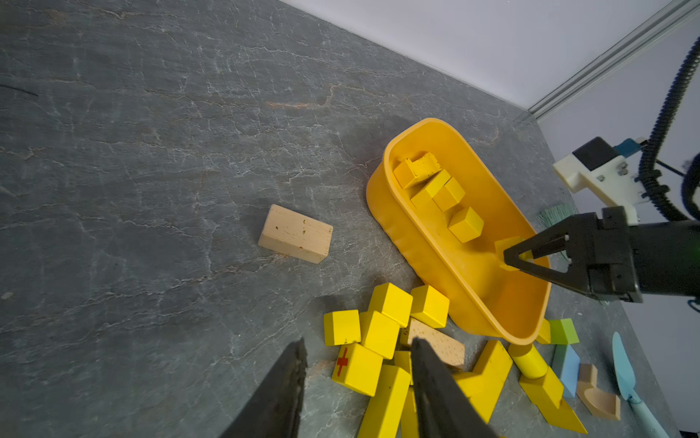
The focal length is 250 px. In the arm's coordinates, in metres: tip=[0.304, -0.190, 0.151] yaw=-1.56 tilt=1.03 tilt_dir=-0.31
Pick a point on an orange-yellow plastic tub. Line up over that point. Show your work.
Orange-yellow plastic tub: pixel (409, 234)
Spot straight below the gripper: (277, 354)
Offset right in the picture ≈ 0.110 m
Offset up in the picture ≈ 0.102 m
Picture right, in the arm's axes = (cos(yaw), sin(yaw)) = (cos(-1.56), sin(-1.56)) = (0.011, -1.000)
Picture up, in the arm's axes = (-sin(yaw), cos(yaw)) = (1.000, 0.011)
Move = offset right × picture right + offset up × picture up = 0.110 × (0.011, -1.000) + 0.102 × (1.000, 0.011) = (0.103, -0.109) m
New position = tip + move = (0.304, -0.190) + (0.103, -0.109) = (0.407, -0.299) m
Length of the move = √(0.103² + (-0.109)²) = 0.150 m
Already lined up (within 0.02 m)? 0.150 ≥ 0.02, so no
